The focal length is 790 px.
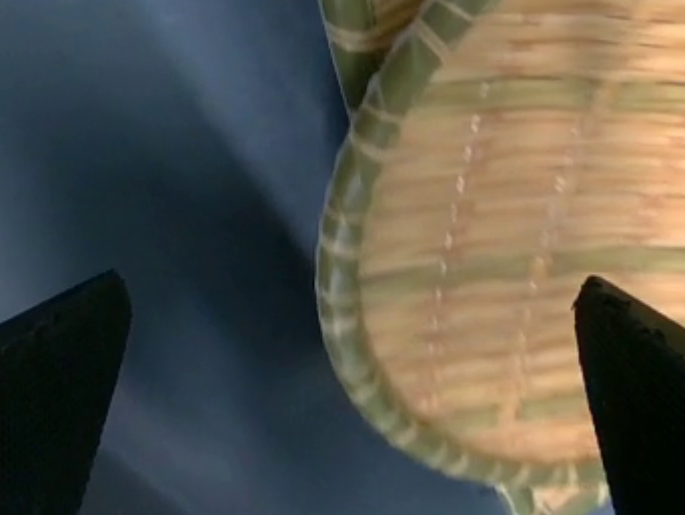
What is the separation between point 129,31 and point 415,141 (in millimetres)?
61

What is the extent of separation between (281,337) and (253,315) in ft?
0.037

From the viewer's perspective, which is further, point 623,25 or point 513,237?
point 513,237

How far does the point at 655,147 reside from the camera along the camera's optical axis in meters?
0.180

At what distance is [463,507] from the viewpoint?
27.4 cm

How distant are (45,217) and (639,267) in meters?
0.144

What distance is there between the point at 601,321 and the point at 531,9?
0.208 feet

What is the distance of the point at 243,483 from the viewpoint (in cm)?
24.9

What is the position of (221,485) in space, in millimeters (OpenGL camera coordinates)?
(-37, -69, -249)

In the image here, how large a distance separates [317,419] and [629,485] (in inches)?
4.94

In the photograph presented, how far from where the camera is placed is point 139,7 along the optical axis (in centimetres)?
15.0

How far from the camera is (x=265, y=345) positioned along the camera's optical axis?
0.689ft

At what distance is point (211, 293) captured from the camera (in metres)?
0.196

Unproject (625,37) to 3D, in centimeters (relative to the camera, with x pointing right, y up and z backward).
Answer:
(6.0, 4.6, -16.0)

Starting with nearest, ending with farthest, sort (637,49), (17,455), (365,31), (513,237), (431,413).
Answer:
(17,455) < (365,31) < (637,49) < (513,237) < (431,413)

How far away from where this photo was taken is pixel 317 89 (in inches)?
6.63

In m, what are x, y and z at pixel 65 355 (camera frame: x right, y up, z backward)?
(-0.042, -0.015, -0.124)

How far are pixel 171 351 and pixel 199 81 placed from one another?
0.248 ft

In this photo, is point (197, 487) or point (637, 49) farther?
point (197, 487)

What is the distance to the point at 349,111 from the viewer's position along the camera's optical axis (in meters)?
0.157

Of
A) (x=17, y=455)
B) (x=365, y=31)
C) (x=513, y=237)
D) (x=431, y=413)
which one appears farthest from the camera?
(x=431, y=413)

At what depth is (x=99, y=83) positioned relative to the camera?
15.8 centimetres
